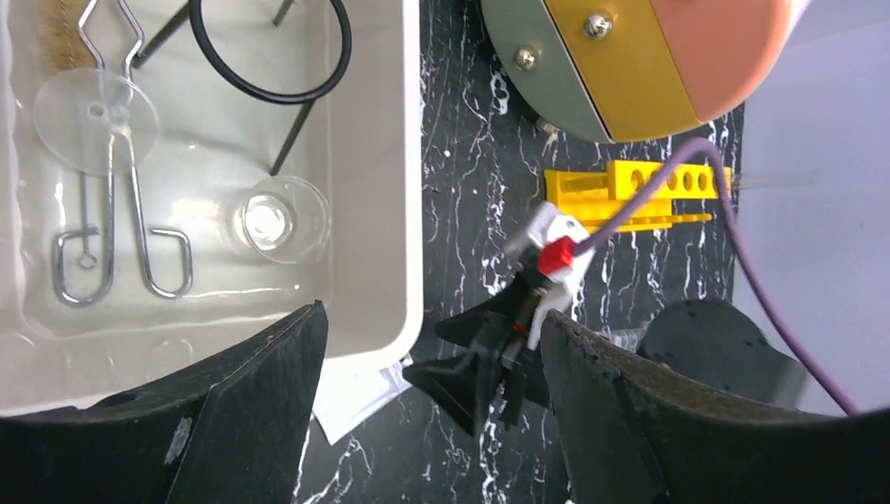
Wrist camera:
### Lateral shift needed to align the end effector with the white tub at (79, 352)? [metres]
left 0.189 m

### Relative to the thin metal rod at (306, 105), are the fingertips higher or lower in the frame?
lower

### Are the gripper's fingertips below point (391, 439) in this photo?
no

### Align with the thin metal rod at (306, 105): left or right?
left

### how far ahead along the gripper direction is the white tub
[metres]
roughly 0.032 m

